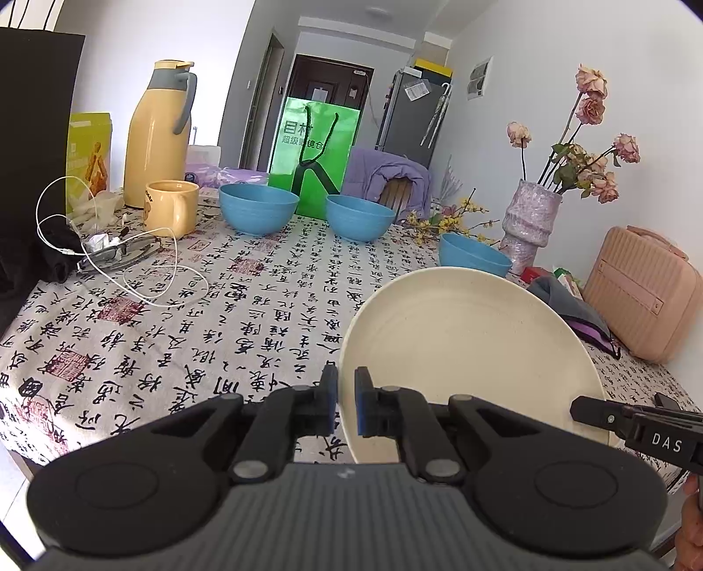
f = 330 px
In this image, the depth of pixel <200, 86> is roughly 223.3 centimeters.
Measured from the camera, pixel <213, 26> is 197.2 centimeters away.
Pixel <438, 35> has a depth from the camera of 286.0 centimeters.
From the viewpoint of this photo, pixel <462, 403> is 8.9 centimeters away.
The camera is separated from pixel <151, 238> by 44.1 centimeters.
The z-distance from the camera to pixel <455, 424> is 8.5 centimeters.
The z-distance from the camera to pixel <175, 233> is 44.4 centimeters.
